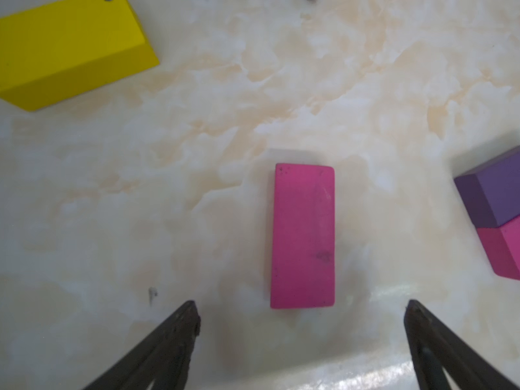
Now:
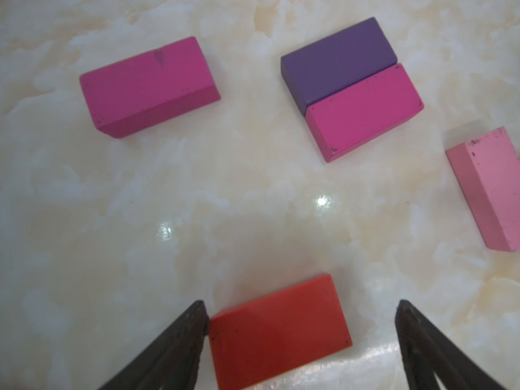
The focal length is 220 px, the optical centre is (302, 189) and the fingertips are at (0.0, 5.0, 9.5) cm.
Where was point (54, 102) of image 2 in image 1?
[240, 197]
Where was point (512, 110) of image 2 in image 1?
out of view
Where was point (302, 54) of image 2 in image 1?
[493, 173]
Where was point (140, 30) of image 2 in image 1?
[323, 121]
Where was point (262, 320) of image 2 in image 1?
out of view
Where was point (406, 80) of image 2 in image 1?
out of view
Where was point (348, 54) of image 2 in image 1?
out of view
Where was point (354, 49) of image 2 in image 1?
out of view
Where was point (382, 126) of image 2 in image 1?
out of view
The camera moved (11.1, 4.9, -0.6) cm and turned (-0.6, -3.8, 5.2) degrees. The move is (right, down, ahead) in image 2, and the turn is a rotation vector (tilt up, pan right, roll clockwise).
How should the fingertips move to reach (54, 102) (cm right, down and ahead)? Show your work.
Same point in image 1: (240, 197)
Lens distortion: small
Without the rotation = (240, 197) rotated by (0.6, 3.8, -5.2) degrees = (256, 199)
Disparity in x = 256 − 54 = 202 px
Pixels from centre = 256 − 302 = -46 px
Depth = (focal length × move right − pixels from centre × move ahead) ÷ disparity = (220 × 11.1 − (-46) × (-0.6)) ÷ 202 = (2442 − 27.6) ÷ 202 = 2414.4 ÷ 202 = 12.0 cm
Right of the camera ≈ -13.6 cm
Down from the camera ≈ -4.5 cm
Offset = (right, down, depth) − fingertips = (-13.6, -4.5, 12.0) − (0.0, 5.0, 9.5) = (-13.6, -9.5, 2.5) cm
If I closed now, would that point be between the fingertips? no
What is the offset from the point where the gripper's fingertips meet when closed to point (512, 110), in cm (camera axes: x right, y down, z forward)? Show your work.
Same point in image 1: out of view, so can't triangulate
Depth ≈ 14.2 cm
Right of the camera ≈ 13.6 cm
Down from the camera ≈ -4.8 cm
Offset = (right, down, depth) − fingertips = (13.6, -4.8, 14.2) − (0.0, 5.0, 9.5) = (13.6, -9.8, 4.7) cm
If I closed now, would that point be between the fingertips? no
